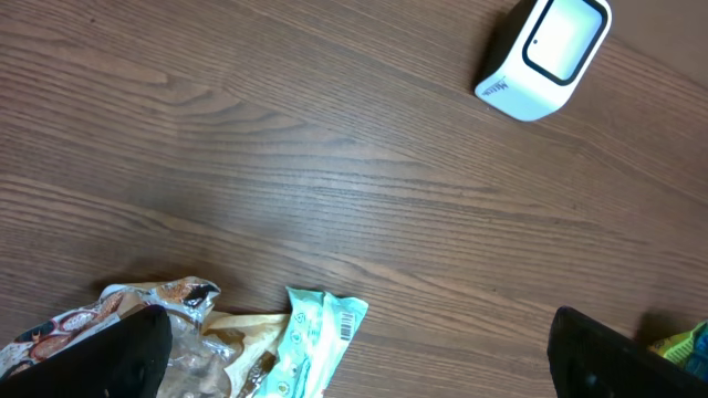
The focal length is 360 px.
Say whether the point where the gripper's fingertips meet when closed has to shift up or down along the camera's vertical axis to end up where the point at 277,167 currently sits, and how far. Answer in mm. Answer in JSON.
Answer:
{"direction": "up", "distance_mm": 66}

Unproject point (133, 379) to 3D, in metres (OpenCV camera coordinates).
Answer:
(-0.039, 0.031, 0.062)

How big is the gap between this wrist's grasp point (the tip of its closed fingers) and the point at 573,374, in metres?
0.051

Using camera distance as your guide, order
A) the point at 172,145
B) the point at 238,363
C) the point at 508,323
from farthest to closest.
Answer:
the point at 508,323
the point at 172,145
the point at 238,363

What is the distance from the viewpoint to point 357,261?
379 millimetres

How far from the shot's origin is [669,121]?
0.520m

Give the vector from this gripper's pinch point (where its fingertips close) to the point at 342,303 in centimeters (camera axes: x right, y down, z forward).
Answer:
(-1.3, 6.7, 25.6)

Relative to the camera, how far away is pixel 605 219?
18.98 inches

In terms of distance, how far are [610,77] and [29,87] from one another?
654 millimetres

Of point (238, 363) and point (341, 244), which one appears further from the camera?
point (341, 244)

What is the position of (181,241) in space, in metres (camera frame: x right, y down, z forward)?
(-0.161, 0.038, 0.330)

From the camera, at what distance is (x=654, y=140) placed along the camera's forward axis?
0.510 metres

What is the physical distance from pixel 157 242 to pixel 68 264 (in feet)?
0.234

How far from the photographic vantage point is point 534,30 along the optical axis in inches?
14.17

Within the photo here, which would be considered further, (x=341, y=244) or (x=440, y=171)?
(x=440, y=171)

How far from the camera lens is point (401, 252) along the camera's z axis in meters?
0.394

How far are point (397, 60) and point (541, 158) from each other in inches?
8.70

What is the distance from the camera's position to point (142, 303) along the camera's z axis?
262mm

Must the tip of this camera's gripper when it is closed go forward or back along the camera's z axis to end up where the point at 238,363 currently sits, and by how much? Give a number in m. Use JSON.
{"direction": "forward", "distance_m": 0.199}

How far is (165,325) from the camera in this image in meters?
0.081

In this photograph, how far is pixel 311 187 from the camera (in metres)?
0.366

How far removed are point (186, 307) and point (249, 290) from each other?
0.079 meters

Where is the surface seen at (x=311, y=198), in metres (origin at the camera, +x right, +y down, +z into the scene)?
(-0.046, -0.002, 0.366)

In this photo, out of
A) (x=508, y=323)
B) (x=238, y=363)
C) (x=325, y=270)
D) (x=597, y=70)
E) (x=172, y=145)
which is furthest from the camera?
(x=597, y=70)

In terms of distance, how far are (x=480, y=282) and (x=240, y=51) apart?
0.362 meters

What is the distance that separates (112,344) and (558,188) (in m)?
0.498

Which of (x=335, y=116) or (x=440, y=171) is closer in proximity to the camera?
(x=335, y=116)
